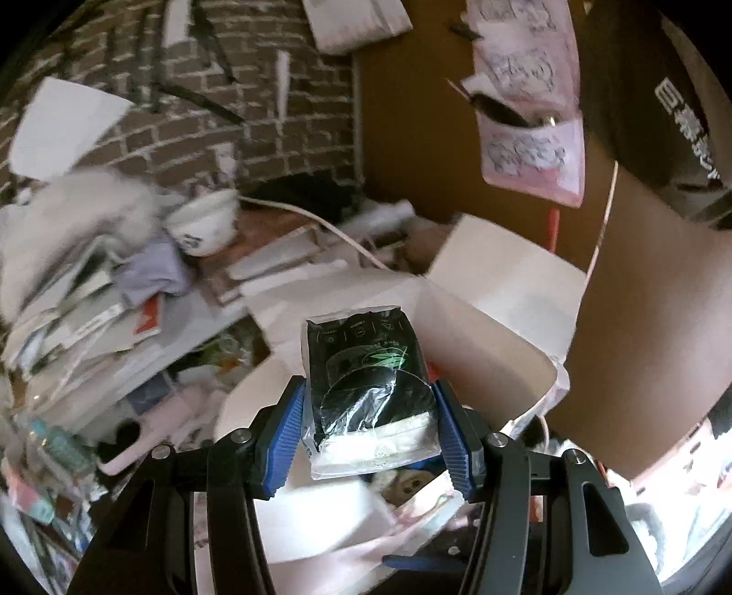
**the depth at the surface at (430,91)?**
roughly 16.8 inches

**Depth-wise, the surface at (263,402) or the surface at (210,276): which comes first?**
the surface at (263,402)

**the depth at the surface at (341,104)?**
roughly 23.8 inches

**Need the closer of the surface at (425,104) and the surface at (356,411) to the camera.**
the surface at (356,411)

